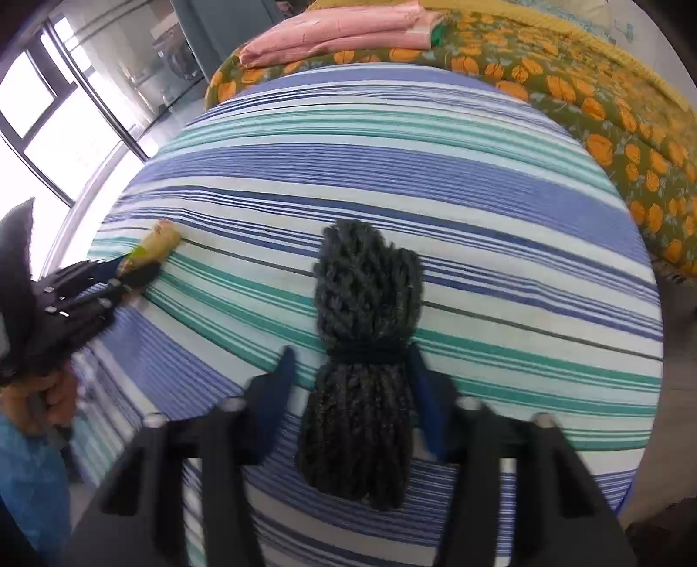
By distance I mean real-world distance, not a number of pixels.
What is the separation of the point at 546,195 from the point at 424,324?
140 mm

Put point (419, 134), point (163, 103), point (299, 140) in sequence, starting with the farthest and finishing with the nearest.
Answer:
point (163, 103), point (299, 140), point (419, 134)

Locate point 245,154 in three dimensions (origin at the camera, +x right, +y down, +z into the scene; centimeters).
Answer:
(-10.2, -13.4, 23.1)

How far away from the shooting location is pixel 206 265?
0.18 metres

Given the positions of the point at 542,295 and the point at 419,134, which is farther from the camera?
the point at 419,134

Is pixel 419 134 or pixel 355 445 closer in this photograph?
pixel 355 445

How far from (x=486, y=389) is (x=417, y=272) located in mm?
69

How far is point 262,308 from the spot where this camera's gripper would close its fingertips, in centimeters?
6.3

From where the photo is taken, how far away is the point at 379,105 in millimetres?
225

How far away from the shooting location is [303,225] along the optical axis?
175 millimetres

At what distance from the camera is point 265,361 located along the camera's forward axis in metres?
0.14

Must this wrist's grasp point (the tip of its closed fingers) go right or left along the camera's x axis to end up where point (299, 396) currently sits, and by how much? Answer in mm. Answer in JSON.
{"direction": "left", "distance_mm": 26}

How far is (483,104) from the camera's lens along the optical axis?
20.5 centimetres

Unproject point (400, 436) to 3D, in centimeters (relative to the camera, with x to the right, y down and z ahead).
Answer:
(1.9, 5.4, 8.7)

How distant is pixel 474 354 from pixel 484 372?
0.43 inches

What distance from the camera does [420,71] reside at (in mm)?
256

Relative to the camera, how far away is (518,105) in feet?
0.66

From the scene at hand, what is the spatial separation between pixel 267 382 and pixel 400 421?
0.167 ft

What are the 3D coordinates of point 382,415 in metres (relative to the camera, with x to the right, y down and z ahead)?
(0.013, 0.047, 0.090)

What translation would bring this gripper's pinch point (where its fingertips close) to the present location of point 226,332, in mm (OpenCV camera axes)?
(-77, -9, 25)

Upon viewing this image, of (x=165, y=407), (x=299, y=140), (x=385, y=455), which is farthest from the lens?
(x=299, y=140)

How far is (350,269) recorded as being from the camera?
0.11 metres

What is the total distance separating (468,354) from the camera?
12.2 centimetres

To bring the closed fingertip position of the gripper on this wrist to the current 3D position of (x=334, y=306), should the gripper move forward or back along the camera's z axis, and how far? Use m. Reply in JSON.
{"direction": "back", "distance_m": 0.021}

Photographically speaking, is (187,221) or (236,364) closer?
(236,364)

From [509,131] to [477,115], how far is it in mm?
37

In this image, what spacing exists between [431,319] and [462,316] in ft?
0.06
